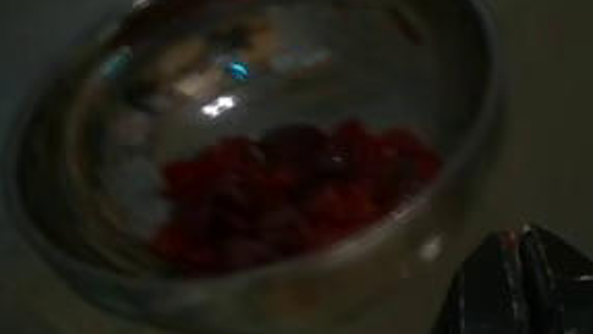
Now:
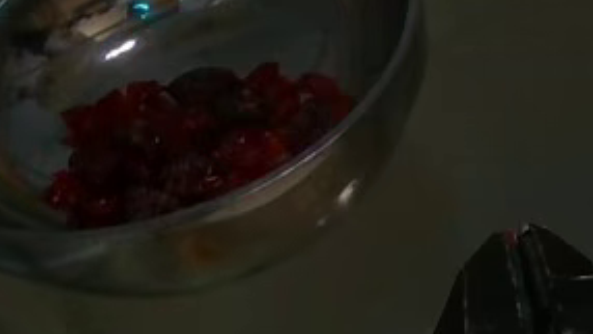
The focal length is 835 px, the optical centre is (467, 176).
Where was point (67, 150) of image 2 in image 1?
[167, 202]
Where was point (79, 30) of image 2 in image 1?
[181, 89]
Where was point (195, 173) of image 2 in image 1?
[289, 224]
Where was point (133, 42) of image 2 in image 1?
[229, 101]
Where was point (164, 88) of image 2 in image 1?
[254, 142]
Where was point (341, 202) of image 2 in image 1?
[425, 256]
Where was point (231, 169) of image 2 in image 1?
[321, 220]
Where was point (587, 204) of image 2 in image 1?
out of view
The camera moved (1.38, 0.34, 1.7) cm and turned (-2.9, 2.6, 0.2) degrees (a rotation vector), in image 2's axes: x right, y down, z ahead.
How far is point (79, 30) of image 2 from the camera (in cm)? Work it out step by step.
Match in image 1: (181, 89)
Lens distortion: small
With the camera's turn undone = (181, 89) rotated by (2.9, -2.6, -0.2) degrees = (136, 45)
Disparity in x = 136 − 79 = 57 px
Pixels from centre = 136 − 467 = -331 px
Depth = (focal length × move right − pixels from centre × move ahead) / disparity = (835 × 1.38 − (-331) × 1.7) / 57 = (1152.3 − (-562.7)) / 57 = 1715 / 57 = 30.1 cm
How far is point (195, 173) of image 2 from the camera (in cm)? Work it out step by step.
Match in image 1: (289, 224)
Lens distortion: small
With the camera's turn undone = (289, 224) rotated by (2.9, -2.6, -0.2) degrees = (249, 183)
Disparity in x = 249 − 195 = 54 px
Pixels from centre = 249 − 467 = -218 px
Depth = (focal length × move right − pixels from centre × move ahead) / disparity = (835 × 1.38 − (-218) × 1.7) / 54 = (1152.3 − (-370.6)) / 54 = 1522.9 / 54 = 28.2 cm
